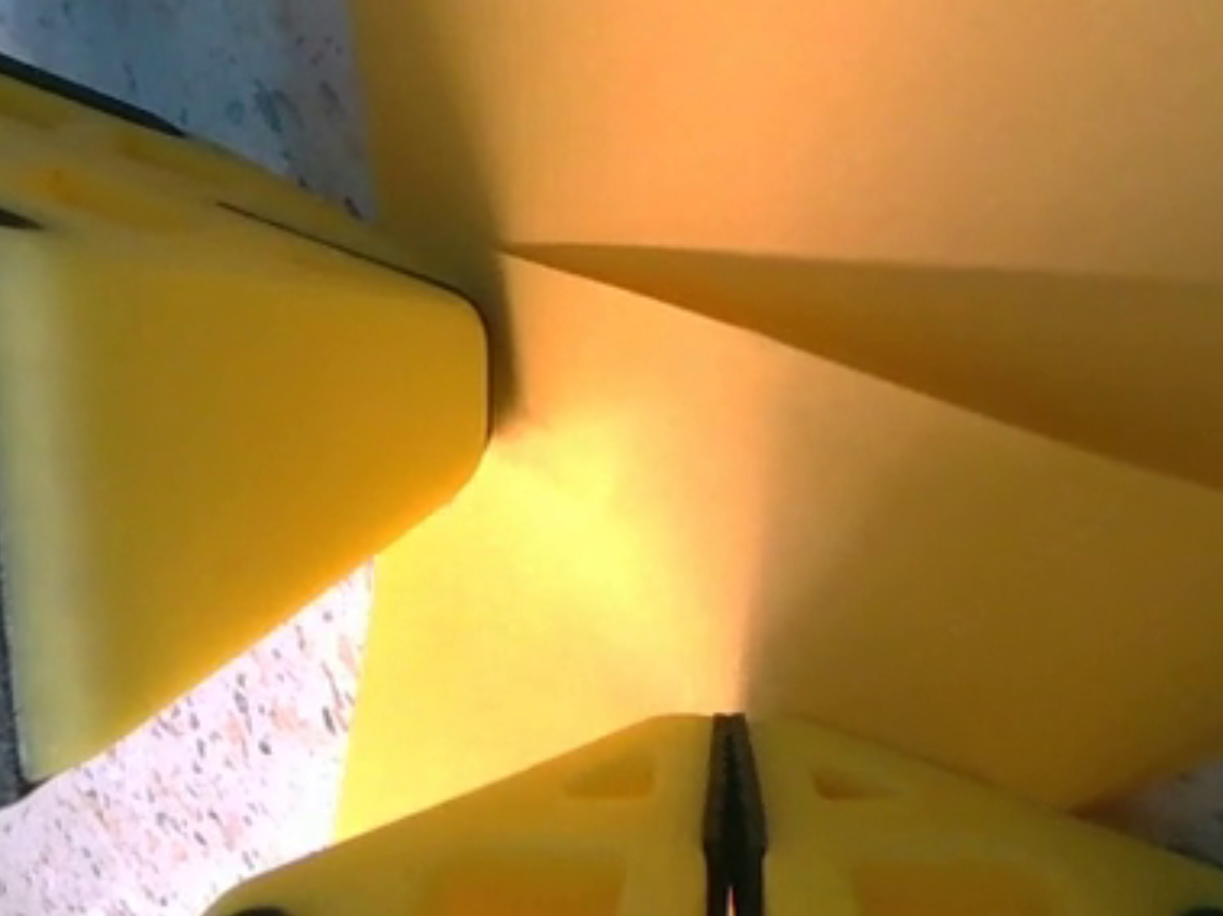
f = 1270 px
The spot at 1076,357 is 0 cm above the table.
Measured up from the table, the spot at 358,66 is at 0 cm.
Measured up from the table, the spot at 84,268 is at 3 cm.
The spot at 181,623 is 3 cm above the table.
